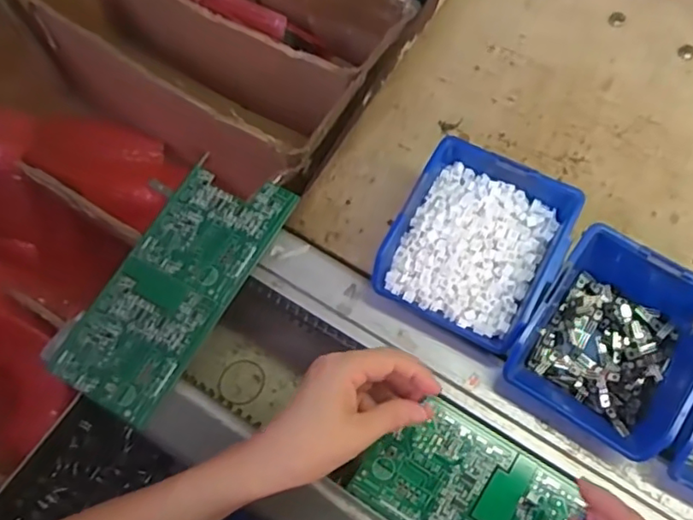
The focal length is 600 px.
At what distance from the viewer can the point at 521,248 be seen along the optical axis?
44.7 cm

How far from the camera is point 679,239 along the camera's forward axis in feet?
1.565

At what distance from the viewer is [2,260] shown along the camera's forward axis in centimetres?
58.6

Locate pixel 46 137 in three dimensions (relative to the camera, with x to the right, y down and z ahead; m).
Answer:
(-0.298, -0.119, 0.631)

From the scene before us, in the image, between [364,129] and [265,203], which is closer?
[265,203]

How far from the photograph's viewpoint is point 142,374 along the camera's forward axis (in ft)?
1.492

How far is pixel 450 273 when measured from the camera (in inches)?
17.53

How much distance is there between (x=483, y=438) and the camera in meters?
0.431

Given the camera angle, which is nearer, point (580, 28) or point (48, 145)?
point (580, 28)

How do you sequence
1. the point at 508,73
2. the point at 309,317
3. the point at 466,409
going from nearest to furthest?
the point at 466,409
the point at 309,317
the point at 508,73

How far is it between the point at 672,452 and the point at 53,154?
60.8cm

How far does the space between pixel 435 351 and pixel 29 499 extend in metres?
0.334

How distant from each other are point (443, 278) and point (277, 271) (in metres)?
0.137

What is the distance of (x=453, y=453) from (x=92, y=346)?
288 millimetres

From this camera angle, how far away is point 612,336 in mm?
449

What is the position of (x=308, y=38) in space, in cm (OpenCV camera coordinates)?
(-4.4, -27.2, 77.8)

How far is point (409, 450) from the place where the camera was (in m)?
0.432

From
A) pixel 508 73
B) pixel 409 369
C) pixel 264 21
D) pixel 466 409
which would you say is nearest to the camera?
pixel 409 369

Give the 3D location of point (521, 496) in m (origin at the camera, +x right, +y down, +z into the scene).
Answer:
(0.128, 0.173, 0.412)

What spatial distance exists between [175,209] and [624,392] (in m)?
0.381

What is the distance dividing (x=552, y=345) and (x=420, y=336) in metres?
0.105

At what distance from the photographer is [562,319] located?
461 mm
